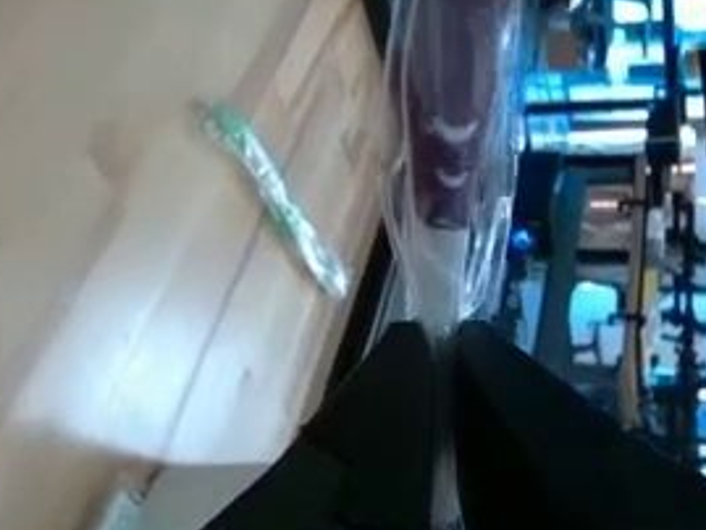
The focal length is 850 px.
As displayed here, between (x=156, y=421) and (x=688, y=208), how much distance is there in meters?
3.895

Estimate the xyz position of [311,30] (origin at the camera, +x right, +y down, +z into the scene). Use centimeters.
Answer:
(-2.6, -14.8, 53.2)

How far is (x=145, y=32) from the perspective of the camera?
0.375 meters

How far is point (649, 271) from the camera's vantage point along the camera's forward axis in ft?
11.965

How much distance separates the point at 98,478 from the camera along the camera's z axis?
35.3 cm

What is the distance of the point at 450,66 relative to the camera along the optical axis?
105 mm

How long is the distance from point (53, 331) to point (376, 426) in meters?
0.275

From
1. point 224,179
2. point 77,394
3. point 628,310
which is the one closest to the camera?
point 77,394

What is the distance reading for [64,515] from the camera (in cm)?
33.4

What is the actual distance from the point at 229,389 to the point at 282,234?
0.101m

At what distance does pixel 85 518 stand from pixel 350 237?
29.8 centimetres

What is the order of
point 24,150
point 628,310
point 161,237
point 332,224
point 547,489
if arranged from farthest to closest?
point 628,310 → point 332,224 → point 161,237 → point 24,150 → point 547,489

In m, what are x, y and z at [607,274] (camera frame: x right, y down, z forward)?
(1.131, 0.039, 3.764)

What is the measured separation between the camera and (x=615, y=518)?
61mm

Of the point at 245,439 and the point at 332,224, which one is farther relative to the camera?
the point at 332,224

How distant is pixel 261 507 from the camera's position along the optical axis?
2.48 inches

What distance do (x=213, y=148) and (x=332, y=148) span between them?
14.9 centimetres

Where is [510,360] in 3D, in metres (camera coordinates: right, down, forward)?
(0.017, 0.010, 0.092)

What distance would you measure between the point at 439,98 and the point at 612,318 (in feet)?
12.039

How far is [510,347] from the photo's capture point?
0.096 meters

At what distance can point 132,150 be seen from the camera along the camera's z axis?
36.7 centimetres

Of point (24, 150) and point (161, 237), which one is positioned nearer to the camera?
point (24, 150)

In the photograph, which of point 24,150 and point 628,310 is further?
point 628,310
